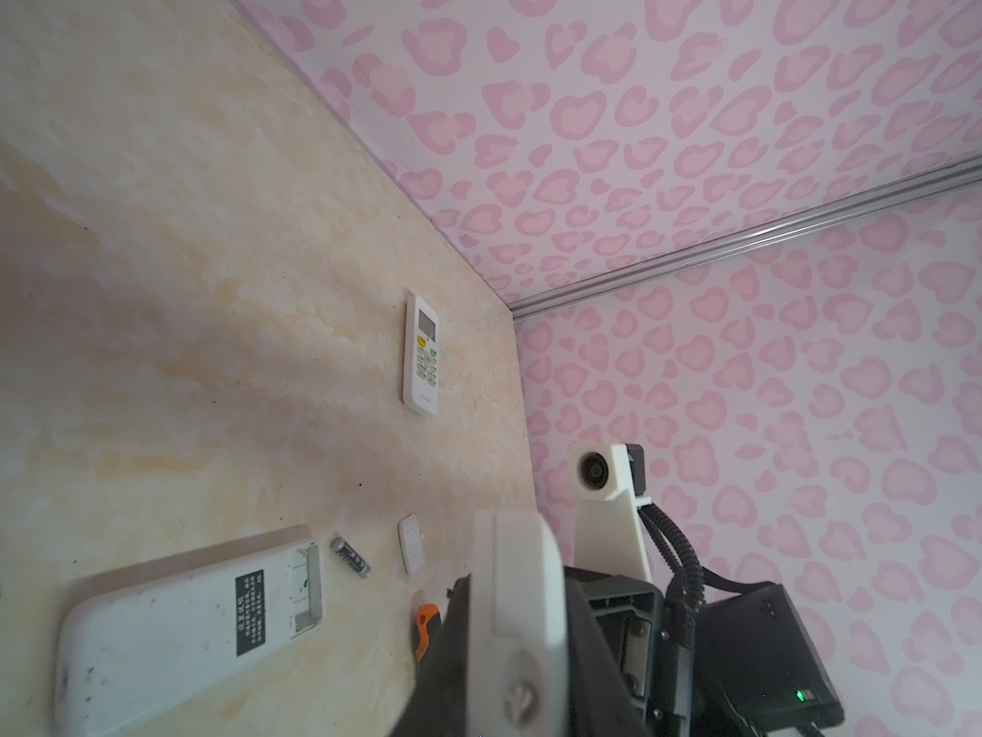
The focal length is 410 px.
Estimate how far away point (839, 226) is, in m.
0.783
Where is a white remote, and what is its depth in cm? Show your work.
Location: (191, 632)
Edge pixels: (165, 577), (205, 690)
Apparent size = √((205 - 165)² + (690 - 577)²) = 120 px
True size ≈ 5.6 cm
Distance = focal length · true size / apparent size = 410 · 5.6 / 120 = 19.1 cm
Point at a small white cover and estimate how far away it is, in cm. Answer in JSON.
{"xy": [411, 543], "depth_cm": 40.3}
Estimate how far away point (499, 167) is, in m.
0.589
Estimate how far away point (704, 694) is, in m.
0.240
